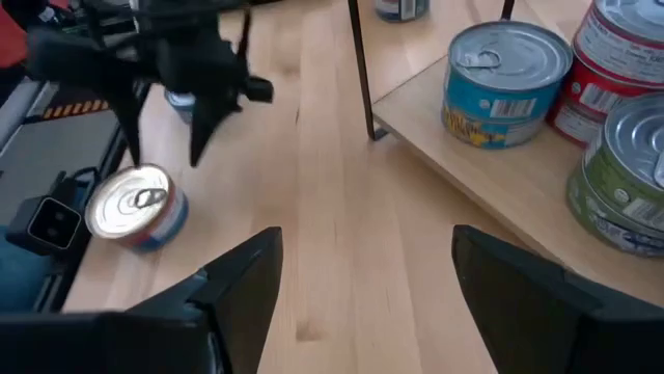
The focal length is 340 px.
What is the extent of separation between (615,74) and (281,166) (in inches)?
11.32

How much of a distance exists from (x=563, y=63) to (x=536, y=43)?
0.096 feet

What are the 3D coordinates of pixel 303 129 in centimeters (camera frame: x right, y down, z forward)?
(-3.1, -6.6, 39.9)

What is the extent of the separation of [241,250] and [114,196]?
0.311m

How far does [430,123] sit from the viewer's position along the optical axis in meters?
0.311

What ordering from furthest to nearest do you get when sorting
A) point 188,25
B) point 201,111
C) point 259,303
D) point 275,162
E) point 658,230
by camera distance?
point 275,162 > point 201,111 > point 188,25 > point 658,230 > point 259,303

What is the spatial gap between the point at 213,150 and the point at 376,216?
21.6 centimetres

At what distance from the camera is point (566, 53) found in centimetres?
23.8

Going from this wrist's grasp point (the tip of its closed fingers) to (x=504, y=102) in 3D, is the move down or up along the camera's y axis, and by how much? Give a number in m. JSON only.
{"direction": "up", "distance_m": 0.077}

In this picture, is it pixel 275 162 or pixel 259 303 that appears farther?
pixel 275 162

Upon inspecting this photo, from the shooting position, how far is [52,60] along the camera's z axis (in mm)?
232

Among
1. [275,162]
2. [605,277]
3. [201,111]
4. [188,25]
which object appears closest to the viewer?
[605,277]

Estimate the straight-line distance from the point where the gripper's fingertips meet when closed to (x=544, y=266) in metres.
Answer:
0.051

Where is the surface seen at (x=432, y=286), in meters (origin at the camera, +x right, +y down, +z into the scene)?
(0.084, 0.082, 0.275)

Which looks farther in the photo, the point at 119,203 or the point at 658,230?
the point at 119,203

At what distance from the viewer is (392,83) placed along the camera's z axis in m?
0.414

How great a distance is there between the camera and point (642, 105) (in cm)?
20.3

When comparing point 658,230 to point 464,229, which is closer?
point 464,229

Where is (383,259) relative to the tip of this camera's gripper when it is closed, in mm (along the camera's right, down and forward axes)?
(36, 46, 186)

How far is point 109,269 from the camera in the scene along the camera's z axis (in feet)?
1.106

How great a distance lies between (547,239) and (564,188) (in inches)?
1.79

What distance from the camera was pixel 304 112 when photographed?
16.31 inches

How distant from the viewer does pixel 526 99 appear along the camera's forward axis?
0.232 metres

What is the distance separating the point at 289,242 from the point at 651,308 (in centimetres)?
27.9

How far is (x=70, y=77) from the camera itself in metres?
0.241

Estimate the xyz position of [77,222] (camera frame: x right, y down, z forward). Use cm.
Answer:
(-27.1, 4.0, 35.9)

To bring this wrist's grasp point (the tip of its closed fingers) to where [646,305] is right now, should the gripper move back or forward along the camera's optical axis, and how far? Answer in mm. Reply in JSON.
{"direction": "back", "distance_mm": 50}
